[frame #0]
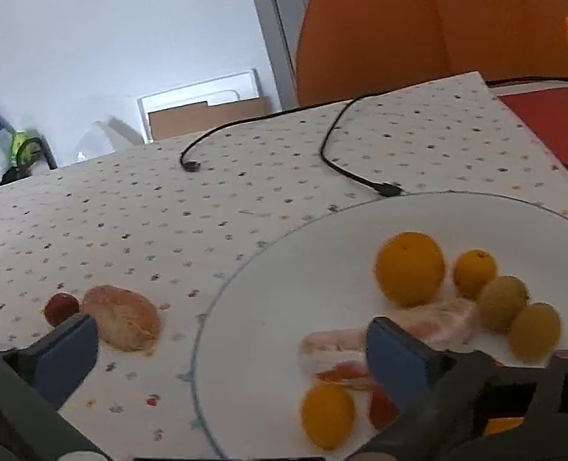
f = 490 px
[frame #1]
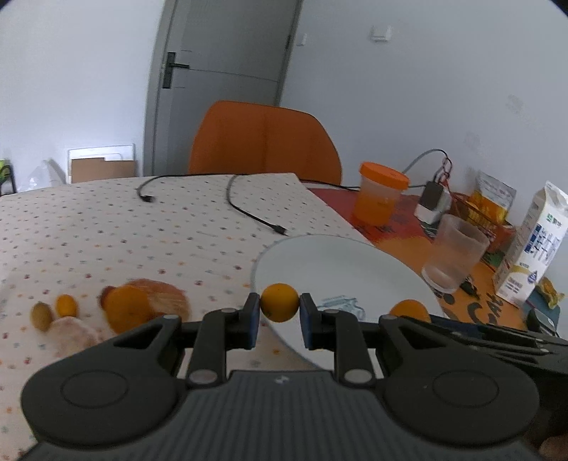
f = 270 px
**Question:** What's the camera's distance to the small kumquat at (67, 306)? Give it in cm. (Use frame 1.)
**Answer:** 17.5 centimetres.

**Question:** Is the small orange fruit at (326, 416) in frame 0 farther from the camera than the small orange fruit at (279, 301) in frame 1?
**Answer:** Yep.

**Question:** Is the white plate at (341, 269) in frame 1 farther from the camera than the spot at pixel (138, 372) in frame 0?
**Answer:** Yep.

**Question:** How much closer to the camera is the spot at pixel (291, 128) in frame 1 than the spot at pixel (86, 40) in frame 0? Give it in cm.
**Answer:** 90.8 centimetres.

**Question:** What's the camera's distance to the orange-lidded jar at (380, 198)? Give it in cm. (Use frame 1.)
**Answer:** 48.2 centimetres.

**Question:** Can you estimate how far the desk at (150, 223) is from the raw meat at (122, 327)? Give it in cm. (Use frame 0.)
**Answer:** 15.5 centimetres.

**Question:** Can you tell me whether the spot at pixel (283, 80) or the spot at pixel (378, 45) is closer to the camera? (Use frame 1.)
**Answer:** The spot at pixel (378, 45).

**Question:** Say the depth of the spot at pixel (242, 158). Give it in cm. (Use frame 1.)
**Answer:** 74.9 centimetres.

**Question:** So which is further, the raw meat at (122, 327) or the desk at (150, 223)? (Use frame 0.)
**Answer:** The desk.

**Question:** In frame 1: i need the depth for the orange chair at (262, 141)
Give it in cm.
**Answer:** 78.7 centimetres.

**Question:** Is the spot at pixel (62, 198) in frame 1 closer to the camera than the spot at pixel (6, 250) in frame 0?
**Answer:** Yep.

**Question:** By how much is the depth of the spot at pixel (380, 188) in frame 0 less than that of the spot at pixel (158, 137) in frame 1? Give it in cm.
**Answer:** 109.1 centimetres.

